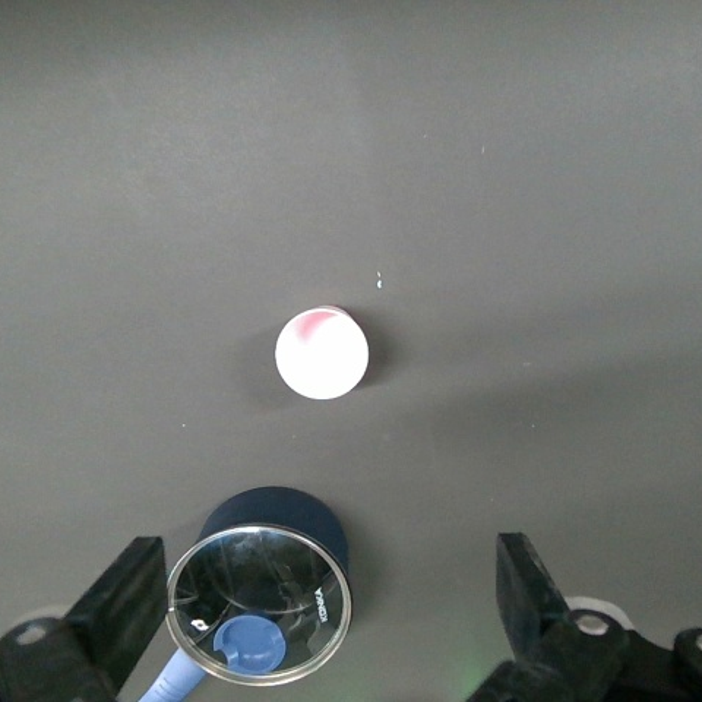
> How far past the fingertips, in the pointing direction, is the dark pot at 263,587? (in millimeters)
329
> Left or right: where is the dark pot at 263,587 relative to the jaws?
left
